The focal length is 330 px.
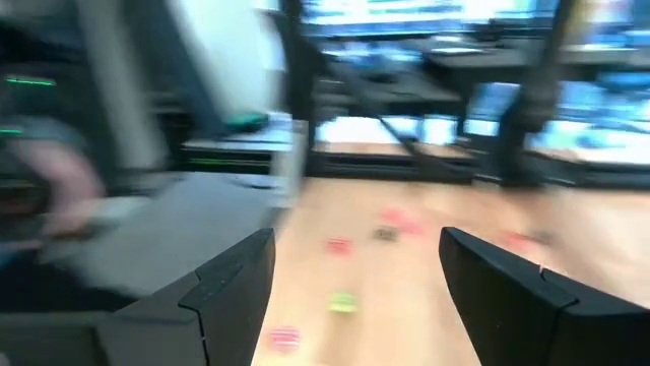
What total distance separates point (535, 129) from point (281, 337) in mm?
462

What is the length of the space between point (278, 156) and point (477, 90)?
1.805 feet

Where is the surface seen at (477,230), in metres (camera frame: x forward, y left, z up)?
(0.438, -0.196, -0.064)

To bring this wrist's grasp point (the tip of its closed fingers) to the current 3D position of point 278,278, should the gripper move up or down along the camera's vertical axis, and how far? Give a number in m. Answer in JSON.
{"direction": "down", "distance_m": 0.091}

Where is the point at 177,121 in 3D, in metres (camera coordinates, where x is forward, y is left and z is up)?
(0.599, 0.283, 0.112)

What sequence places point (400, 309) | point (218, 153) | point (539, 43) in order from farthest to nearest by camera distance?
point (218, 153) → point (539, 43) → point (400, 309)

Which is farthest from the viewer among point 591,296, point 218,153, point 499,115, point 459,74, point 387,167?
point 459,74

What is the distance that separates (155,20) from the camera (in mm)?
530

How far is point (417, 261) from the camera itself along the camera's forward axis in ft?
1.280

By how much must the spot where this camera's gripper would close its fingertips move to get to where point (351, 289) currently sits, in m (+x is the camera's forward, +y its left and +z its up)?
(0.246, -0.011, -0.097)

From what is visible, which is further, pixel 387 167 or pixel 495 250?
pixel 387 167

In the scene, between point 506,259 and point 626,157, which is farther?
point 626,157

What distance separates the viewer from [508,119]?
0.502 metres

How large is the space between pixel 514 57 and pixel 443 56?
0.181 meters

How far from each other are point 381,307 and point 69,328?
1.069 ft

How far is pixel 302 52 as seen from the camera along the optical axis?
1.649 feet

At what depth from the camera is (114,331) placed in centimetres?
3.8

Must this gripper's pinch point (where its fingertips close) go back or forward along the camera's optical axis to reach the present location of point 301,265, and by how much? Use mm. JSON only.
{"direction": "forward", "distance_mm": 282}

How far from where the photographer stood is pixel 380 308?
0.330 meters

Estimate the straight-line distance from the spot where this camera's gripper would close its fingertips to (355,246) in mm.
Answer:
318

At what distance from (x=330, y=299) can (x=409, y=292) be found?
0.084 meters

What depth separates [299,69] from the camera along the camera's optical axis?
1.689ft

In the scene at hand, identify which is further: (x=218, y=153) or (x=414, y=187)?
(x=218, y=153)

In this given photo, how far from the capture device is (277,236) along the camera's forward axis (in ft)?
1.458

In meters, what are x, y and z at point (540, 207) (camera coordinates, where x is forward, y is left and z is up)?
(0.481, -0.309, -0.038)

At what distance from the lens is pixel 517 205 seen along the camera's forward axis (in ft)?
1.596
